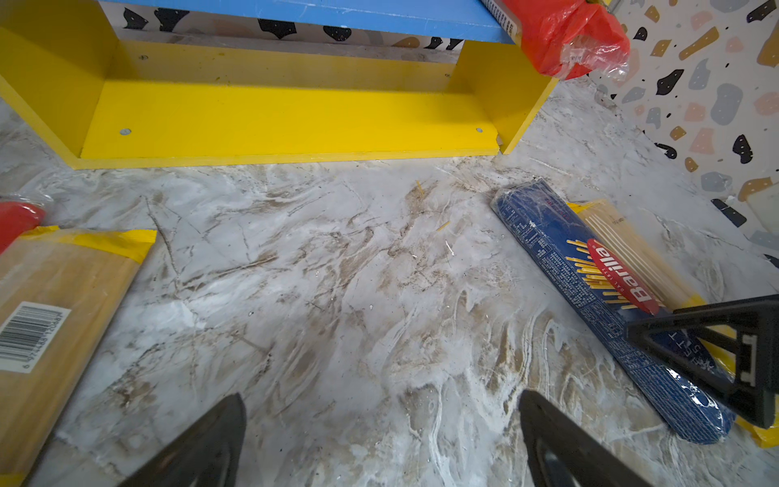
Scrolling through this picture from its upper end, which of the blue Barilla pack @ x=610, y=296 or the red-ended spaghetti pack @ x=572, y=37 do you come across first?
the red-ended spaghetti pack
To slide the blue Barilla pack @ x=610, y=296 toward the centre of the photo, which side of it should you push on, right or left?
right
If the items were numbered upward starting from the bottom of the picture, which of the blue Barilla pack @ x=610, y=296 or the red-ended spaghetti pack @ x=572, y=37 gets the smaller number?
the blue Barilla pack
